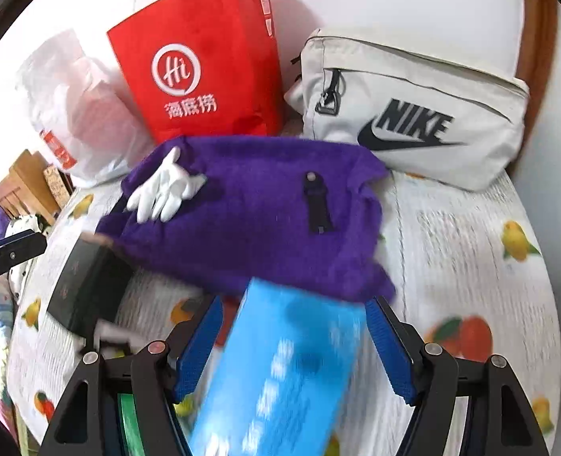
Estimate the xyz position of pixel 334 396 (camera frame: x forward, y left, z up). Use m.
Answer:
(0.120, -0.031, -0.102)

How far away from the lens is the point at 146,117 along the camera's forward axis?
1.167 ft

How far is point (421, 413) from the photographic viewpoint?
4.2cm

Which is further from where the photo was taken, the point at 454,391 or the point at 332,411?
the point at 332,411

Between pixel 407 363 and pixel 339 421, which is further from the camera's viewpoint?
pixel 339 421

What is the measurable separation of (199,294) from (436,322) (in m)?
0.237

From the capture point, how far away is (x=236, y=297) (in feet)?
0.752

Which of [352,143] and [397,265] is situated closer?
[397,265]

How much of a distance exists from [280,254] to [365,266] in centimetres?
8.9

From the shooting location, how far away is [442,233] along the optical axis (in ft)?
0.776

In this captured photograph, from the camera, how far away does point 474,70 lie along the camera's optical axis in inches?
7.23

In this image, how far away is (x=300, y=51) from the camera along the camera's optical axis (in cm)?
33.9

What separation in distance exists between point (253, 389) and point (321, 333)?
0.058 meters

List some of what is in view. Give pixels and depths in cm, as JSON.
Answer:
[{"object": "pale grey pouch", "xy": [417, 116], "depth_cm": 23.5}]

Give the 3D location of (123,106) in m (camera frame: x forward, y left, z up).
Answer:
(0.354, 0.302, 0.232)

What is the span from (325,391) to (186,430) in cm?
14.7

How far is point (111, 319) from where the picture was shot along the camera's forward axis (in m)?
0.226

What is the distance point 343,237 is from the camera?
9.88 inches
